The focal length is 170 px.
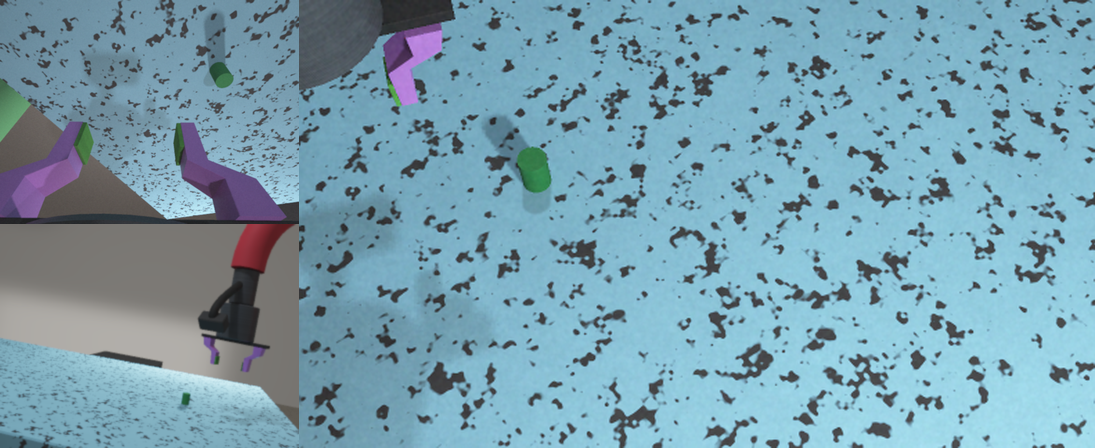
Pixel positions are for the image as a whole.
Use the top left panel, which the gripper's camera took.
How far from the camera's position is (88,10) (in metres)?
0.134

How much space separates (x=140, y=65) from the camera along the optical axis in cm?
16.5

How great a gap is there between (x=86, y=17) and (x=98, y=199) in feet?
8.570

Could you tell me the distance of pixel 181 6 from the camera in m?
0.132

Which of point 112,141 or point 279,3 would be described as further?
point 112,141

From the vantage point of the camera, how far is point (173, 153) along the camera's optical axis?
0.873ft

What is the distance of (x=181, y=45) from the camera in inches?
6.00

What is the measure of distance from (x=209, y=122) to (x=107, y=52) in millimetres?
147

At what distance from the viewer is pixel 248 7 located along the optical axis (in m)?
0.133

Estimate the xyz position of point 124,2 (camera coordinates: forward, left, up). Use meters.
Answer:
(0.130, 0.019, 0.084)

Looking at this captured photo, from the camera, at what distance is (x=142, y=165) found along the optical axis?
0.950ft

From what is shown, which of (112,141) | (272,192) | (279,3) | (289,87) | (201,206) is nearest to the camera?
(279,3)

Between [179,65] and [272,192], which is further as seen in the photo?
[272,192]

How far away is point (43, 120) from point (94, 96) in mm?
1339

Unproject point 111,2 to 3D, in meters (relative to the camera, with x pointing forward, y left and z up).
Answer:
(0.130, 0.029, 0.084)

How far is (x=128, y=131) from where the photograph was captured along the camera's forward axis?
23.0 centimetres

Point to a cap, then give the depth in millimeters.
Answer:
(221, 75), 148 millimeters

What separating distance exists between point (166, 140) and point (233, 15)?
16.5 cm
